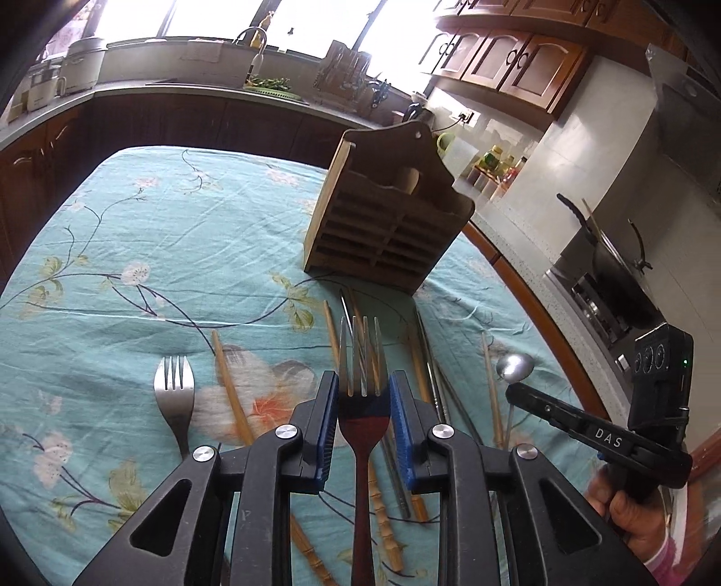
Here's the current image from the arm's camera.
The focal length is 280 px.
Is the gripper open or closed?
The gripper is closed on a fork with a dark red handle.
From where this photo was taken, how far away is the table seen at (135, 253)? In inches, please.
9.1 inches
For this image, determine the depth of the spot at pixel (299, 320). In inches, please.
11.0 inches
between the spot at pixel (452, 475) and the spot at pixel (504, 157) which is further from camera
The spot at pixel (504, 157)
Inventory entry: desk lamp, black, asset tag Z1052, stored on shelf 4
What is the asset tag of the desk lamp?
Z1052
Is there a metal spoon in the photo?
Yes, there is a metal spoon on the right side.
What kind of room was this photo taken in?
It was taken in a kitchen.
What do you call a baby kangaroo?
A joey
